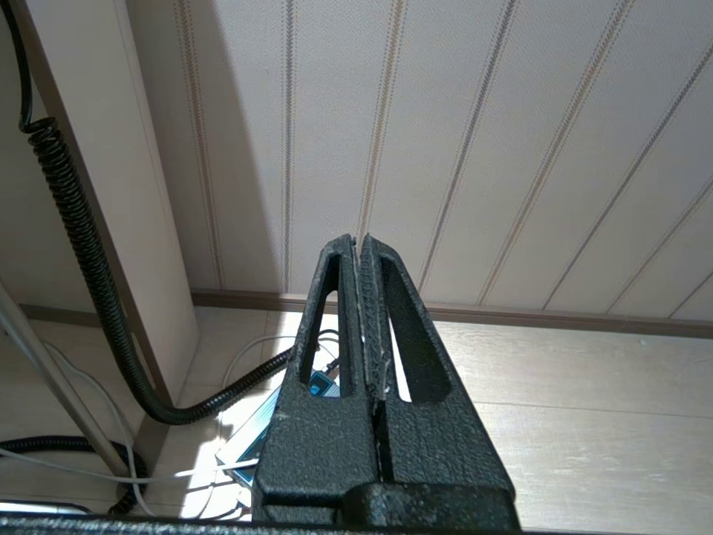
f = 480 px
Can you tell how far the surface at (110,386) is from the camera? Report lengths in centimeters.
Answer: 78.0 cm.
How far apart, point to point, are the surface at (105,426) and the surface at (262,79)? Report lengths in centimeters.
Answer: Best guess: 58.8 cm.
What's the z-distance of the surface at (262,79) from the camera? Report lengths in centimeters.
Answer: Depth: 58.1 cm.
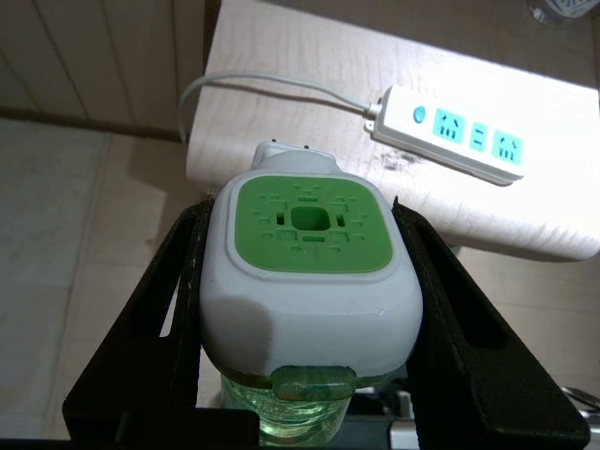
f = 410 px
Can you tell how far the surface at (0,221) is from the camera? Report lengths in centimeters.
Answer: 100.4 cm.
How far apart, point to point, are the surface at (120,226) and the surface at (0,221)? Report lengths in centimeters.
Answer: Best guess: 31.0 cm.
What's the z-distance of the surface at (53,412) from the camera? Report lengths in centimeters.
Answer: Depth: 94.7 cm.
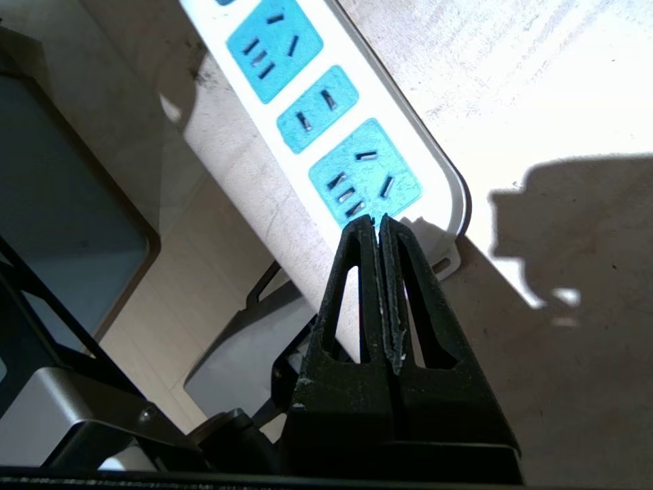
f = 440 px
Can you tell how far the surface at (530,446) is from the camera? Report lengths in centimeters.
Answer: 16.1 cm.
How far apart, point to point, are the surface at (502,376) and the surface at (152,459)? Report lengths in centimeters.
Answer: Best guess: 26.1 cm.
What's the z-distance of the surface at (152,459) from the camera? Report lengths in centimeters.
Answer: Depth: 31.0 cm.
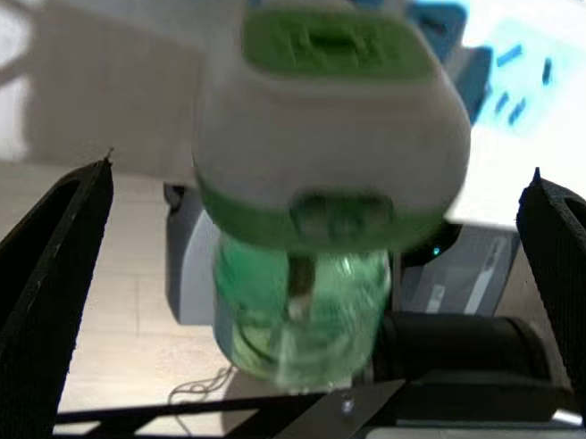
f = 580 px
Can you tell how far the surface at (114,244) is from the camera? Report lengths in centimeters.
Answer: 118.3 cm.
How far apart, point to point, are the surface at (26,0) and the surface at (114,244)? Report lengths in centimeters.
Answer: Best guess: 104.8 cm.
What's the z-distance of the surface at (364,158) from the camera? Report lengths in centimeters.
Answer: Depth: 10.7 cm.
